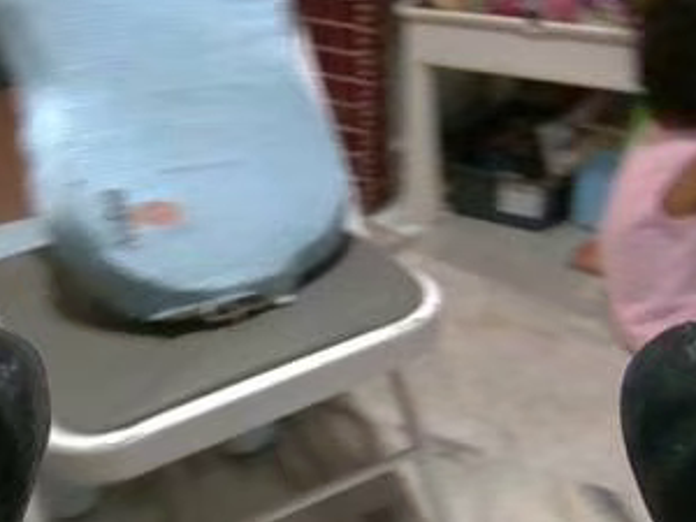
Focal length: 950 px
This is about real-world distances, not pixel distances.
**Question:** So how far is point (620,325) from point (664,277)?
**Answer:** 11.7 centimeters

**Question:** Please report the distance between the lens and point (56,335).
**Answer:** 82.7 centimeters

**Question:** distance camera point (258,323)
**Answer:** 83.0 centimeters

